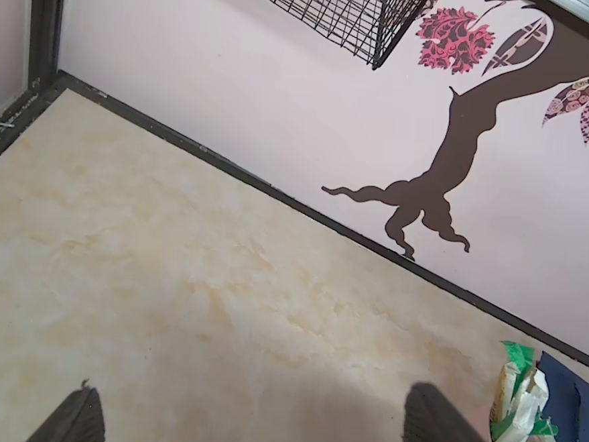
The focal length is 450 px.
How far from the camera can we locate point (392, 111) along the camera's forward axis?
612 millimetres

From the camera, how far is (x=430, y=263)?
0.801 meters

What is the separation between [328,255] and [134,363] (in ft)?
1.029

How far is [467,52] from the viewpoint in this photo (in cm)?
54.2

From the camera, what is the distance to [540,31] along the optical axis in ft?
1.686

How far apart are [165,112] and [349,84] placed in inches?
11.02

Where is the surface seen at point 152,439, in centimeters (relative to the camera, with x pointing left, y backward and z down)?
(13.9, -45.0, 19.4)

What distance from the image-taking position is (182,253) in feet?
1.860

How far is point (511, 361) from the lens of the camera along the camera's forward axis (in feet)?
1.500

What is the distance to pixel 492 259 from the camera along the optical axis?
776 mm

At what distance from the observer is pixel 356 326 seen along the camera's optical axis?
0.641 metres

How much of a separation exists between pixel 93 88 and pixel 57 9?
126mm

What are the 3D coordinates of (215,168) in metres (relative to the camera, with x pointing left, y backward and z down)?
(0.121, -0.665, -0.077)

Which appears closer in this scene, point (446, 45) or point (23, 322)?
point (23, 322)

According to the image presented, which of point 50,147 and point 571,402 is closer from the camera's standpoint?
point 50,147

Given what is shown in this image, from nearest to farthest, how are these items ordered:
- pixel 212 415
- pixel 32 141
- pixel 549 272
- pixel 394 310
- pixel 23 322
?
pixel 23 322, pixel 212 415, pixel 32 141, pixel 394 310, pixel 549 272

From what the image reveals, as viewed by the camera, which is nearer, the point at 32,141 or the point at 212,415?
the point at 212,415

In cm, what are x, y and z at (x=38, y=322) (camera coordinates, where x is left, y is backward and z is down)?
(26.1, -44.6, 9.4)

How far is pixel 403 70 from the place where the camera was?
0.568m

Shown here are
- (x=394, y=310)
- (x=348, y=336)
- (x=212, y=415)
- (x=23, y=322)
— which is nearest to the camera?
(x=23, y=322)

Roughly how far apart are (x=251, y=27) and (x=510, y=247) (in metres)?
0.512

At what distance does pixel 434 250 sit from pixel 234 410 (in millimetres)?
427

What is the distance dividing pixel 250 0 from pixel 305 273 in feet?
1.141
